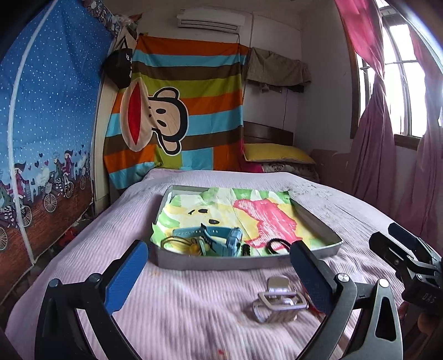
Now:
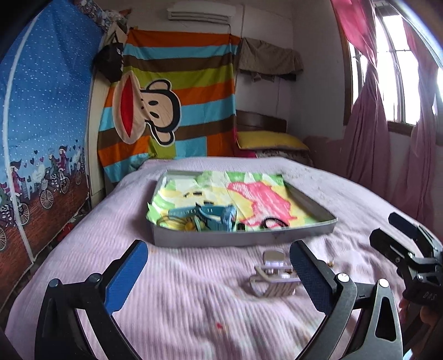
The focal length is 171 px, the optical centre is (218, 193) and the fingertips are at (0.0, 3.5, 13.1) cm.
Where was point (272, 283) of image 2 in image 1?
[274, 311]
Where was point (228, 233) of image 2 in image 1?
[233, 258]
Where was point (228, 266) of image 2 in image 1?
[232, 290]
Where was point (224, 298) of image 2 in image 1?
[226, 325]
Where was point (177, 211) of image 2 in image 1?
[181, 231]
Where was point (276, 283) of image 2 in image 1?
[279, 310]
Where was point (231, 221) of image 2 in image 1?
[236, 245]
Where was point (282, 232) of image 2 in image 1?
[287, 256]
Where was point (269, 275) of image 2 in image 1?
[272, 301]
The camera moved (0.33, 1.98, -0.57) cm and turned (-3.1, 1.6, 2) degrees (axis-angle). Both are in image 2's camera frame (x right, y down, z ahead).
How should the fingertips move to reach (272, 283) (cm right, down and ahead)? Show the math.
Match in image 1: (274, 311)
Lens distortion: too large to triangulate
Depth by eye: about 15.4 cm
Right of the camera: about 5.6 cm
Down from the camera: about 9.4 cm
From the fingertips = (right, down, depth) - fingertips = (5.6, 9.4, 15.4) - (0.0, 3.5, 13.1) = (5.6, 5.9, 2.3) cm
Would closing now pinch that exact spot? no
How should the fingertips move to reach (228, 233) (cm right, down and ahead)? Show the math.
Match in image 1: (233, 258)
Lens distortion: too large to triangulate
Depth by eye: about 22.3 cm
Right of the camera: about 1.3 cm
Down from the camera: about 5.4 cm
From the fingertips = (right, down, depth) - fingertips = (1.3, 5.4, 22.3) - (0.0, 3.5, 13.1) = (1.3, 1.9, 9.2) cm
Would closing now pinch that exact spot? no
